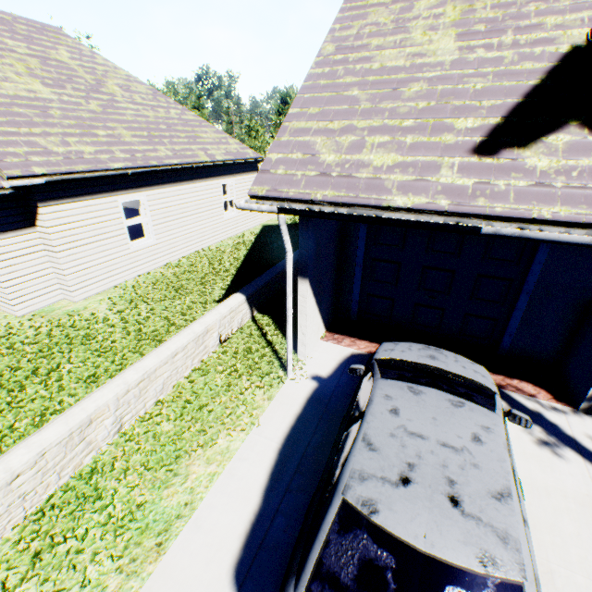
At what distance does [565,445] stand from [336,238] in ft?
17.3

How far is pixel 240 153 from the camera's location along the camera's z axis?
45.9 ft

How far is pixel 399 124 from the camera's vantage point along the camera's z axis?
418 cm

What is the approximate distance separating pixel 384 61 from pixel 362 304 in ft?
16.0

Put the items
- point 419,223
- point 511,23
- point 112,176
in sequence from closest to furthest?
1. point 419,223
2. point 511,23
3. point 112,176

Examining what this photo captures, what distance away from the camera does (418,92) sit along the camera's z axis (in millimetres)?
4348

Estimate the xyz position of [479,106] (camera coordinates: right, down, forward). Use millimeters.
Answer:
(2434, -2508, 3924)

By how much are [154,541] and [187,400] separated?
2101 mm

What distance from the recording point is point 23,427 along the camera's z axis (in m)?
4.76

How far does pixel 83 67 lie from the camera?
10461 mm

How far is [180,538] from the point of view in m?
3.47

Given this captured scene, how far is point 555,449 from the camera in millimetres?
4512

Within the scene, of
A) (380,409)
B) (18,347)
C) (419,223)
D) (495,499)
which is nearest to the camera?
(495,499)

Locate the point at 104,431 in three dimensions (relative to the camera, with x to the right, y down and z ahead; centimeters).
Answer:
(-287, 203, 443)

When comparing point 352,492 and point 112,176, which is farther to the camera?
point 112,176

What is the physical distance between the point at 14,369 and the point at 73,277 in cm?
309

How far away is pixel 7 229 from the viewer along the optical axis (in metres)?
7.27

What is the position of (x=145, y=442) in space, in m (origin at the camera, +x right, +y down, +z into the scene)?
(-2.32, 2.27, 4.57)

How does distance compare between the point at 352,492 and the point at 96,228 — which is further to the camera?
the point at 96,228

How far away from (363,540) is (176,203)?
11.5 metres

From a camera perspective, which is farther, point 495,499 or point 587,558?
point 587,558

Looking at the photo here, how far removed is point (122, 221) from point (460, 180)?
9.48 metres

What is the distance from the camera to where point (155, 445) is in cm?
455
